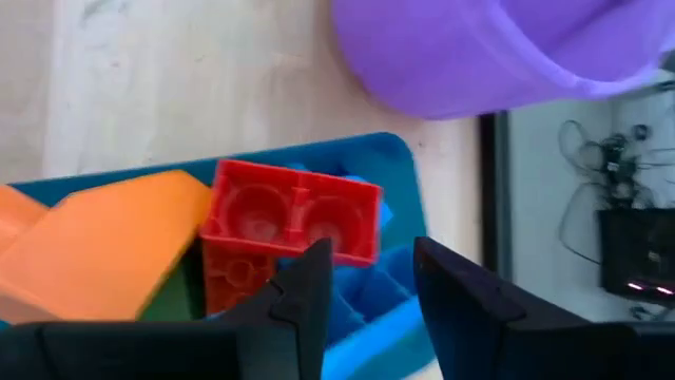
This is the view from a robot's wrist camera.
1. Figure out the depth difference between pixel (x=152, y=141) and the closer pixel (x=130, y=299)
8.6 centimetres
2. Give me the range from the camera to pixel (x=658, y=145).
49.8 centimetres
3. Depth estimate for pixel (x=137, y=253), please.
10.7 centimetres
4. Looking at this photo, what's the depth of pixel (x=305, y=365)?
6.5 centimetres
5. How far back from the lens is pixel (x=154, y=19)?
19.2 centimetres
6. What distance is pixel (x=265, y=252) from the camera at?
12.6 centimetres
